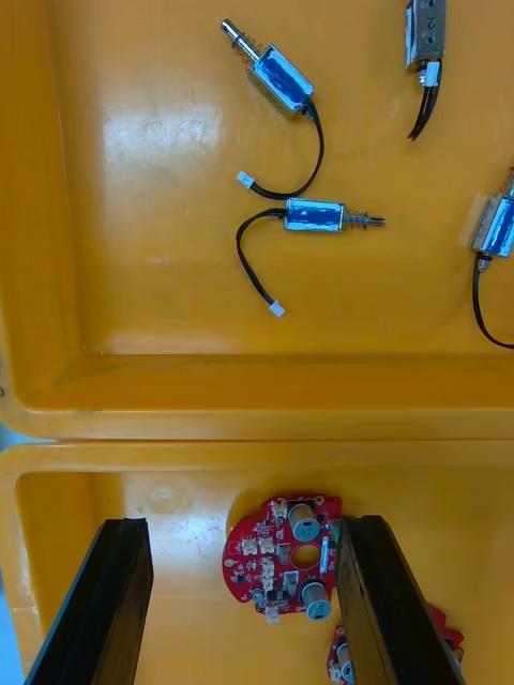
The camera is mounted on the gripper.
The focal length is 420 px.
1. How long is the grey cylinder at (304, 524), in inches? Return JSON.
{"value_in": 0.8}
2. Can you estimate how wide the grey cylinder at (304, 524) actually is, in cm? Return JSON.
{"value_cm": 1.5}
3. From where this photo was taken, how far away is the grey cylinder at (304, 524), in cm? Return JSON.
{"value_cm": 24.2}
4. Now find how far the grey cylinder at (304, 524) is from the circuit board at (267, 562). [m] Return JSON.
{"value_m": 0.043}
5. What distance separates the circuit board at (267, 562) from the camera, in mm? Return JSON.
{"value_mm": 262}
